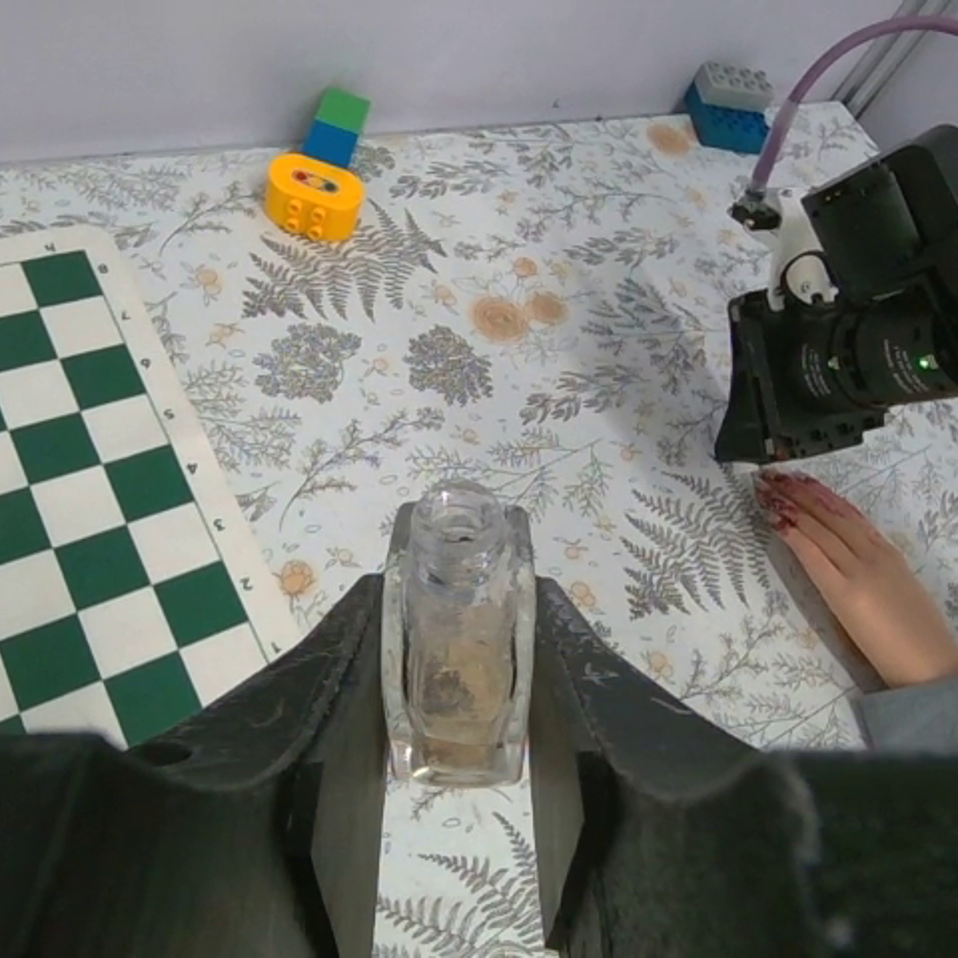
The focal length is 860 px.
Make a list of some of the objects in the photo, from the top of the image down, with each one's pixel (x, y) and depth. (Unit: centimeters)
- gray toy block: [719, 84], 74.9 cm
- green toy block: [338, 108], 59.7 cm
- blue toy block: [737, 130], 75.7 cm
- blue toy block: [328, 144], 58.4 cm
- yellow toy block: [310, 198], 55.3 cm

